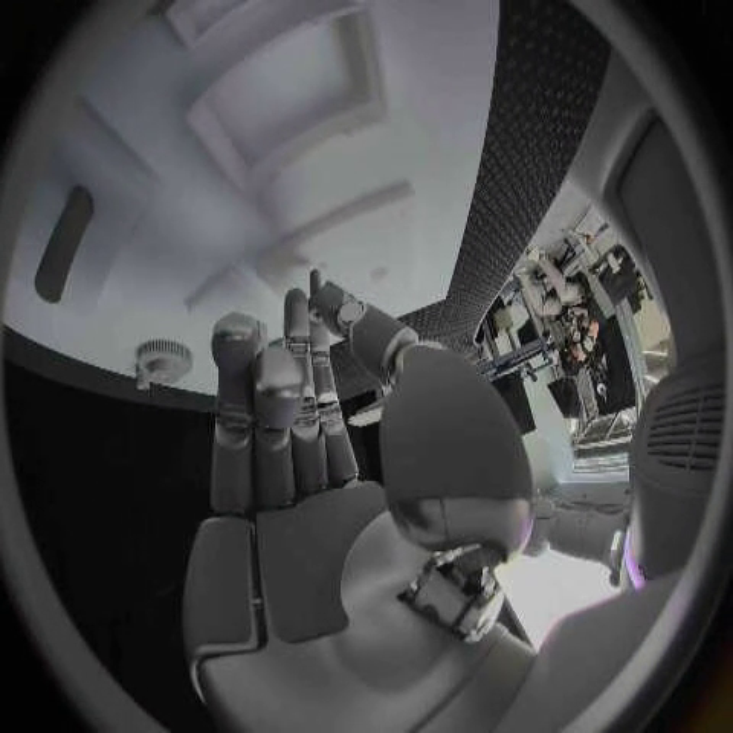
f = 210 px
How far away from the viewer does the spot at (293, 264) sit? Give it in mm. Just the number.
130
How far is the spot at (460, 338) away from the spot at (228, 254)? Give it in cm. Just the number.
46.8
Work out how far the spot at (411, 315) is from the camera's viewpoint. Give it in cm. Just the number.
27.5
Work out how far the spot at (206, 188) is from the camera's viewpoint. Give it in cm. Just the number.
6.9
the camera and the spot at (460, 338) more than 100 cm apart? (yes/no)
no
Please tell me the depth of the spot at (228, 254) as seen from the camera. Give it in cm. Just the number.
10.7
